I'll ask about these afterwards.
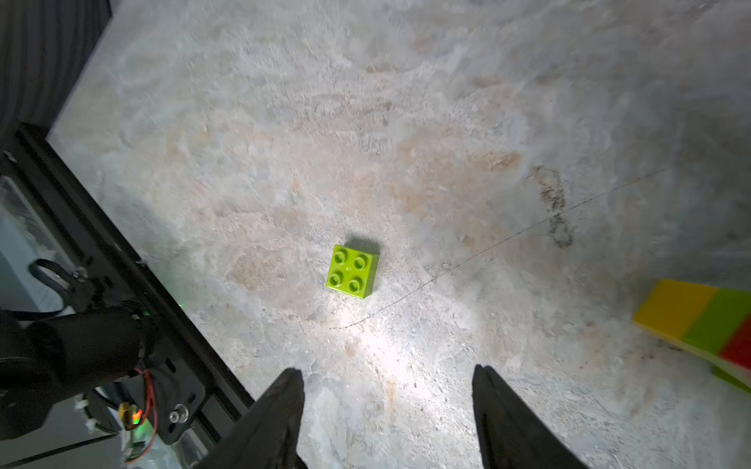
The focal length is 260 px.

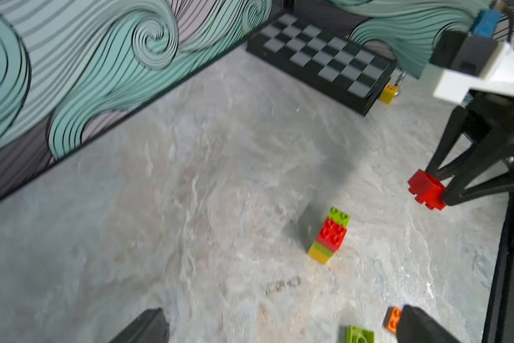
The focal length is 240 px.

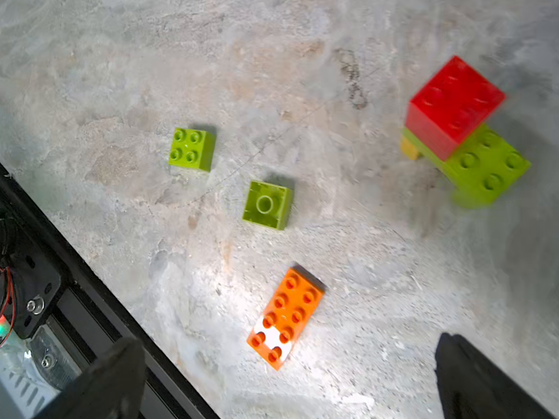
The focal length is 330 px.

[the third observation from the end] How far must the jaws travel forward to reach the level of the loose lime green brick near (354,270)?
103 millimetres.
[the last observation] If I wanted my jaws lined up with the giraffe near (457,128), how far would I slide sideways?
Right: 82 millimetres.
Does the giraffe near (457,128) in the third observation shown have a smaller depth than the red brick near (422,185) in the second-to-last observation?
Yes.
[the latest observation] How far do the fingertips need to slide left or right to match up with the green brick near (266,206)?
Left: 15 millimetres.
